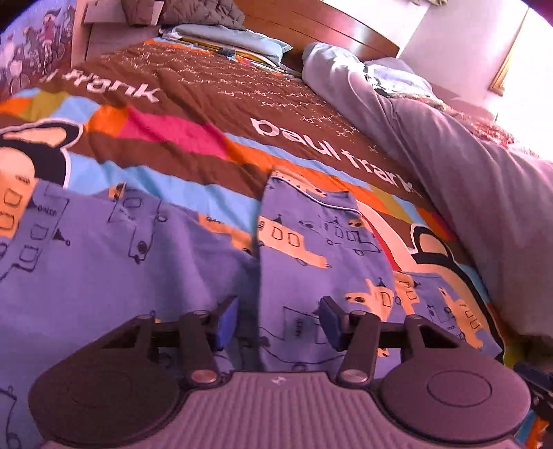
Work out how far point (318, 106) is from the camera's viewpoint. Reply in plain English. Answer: In camera coordinates, point (318, 106) has a depth of 28.8 in.
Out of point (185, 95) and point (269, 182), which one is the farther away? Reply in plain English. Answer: Of point (185, 95) and point (269, 182), the camera is farther from point (185, 95).
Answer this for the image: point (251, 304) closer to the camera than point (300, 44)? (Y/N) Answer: Y
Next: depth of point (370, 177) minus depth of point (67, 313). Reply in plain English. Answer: From the viewpoint, point (370, 177) is farther than point (67, 313) by approximately 14.4 in.
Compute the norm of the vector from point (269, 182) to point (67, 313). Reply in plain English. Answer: Measured in 3D, the distance from point (269, 182) to point (67, 313) is 9.2 in.
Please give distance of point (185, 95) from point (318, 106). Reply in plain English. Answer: Measured point to point, point (185, 95) and point (318, 106) are 19.3 in apart.
